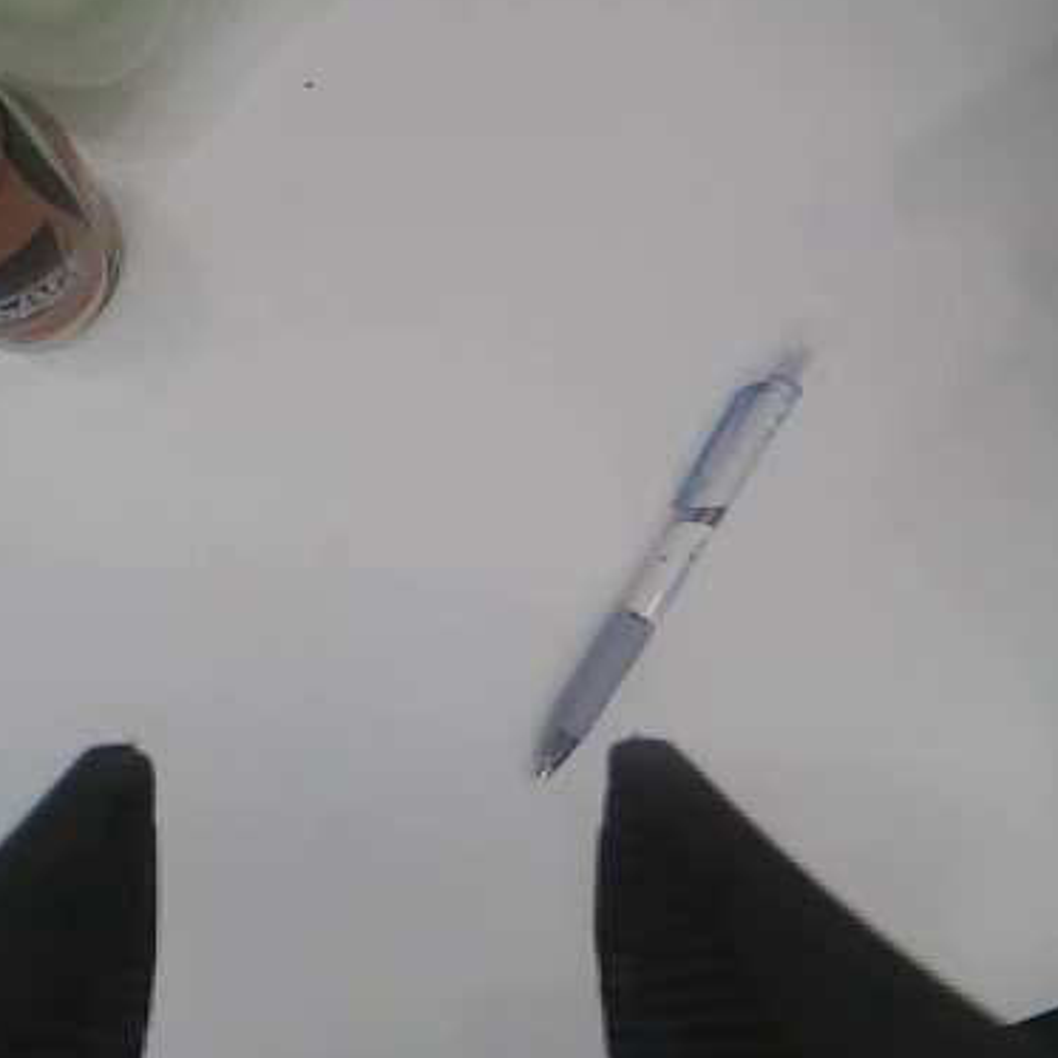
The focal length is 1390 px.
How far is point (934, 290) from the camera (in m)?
0.423
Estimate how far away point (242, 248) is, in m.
0.426
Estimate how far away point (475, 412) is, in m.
0.421
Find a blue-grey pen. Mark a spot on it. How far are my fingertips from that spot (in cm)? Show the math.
Where the fingertips would meet: at (378, 844), depth: about 12.0 cm
Blue-grey pen: at (761, 407), depth: about 41.2 cm
Ahead = object depth - fingertip depth = 41.2 - 12.0 = 29.2 cm
Right of the fingertips: about 11.8 cm
Down from the fingertips: about -5.2 cm
Distance = sqrt(ahead^2 + right^2 + down^2) = sqrt(29.2^2 + 11.8^2 + (-5.2)^2) = 31.9 cm
